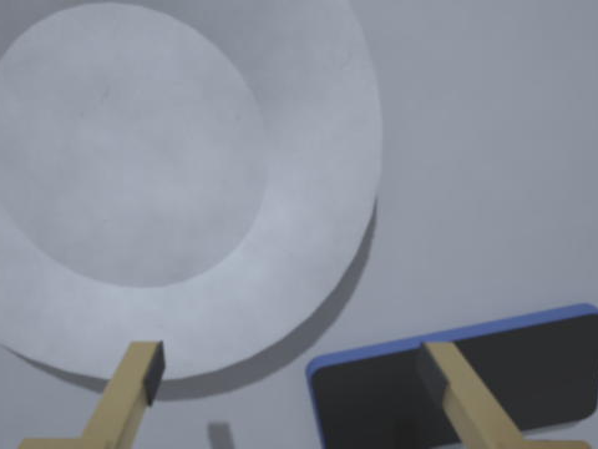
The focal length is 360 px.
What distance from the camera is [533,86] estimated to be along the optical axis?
0.537 ft

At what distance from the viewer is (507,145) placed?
0.560 ft

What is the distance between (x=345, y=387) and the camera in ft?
0.642

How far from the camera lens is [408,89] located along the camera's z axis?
0.515 ft

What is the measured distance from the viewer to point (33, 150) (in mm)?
141

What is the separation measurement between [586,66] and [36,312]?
0.263 meters

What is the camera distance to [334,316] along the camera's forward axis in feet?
0.623

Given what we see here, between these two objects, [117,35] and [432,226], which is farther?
[432,226]

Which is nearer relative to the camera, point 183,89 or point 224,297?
point 183,89

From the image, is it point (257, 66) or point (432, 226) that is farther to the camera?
point (432, 226)

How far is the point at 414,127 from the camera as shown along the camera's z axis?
163 millimetres

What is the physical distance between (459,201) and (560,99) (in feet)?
0.188

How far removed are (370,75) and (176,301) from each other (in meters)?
0.129

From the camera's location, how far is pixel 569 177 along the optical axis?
180 millimetres

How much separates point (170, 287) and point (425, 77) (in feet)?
0.481

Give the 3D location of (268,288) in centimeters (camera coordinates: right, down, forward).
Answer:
(-1.5, 3.0, 16.7)

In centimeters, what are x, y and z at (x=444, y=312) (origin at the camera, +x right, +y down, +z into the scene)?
(7.5, 4.6, 19.7)

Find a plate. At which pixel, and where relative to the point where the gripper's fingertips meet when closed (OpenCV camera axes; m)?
(122, 167), offset (-0.072, -0.071, 0.018)

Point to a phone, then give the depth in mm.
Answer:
(505,353), 200 mm
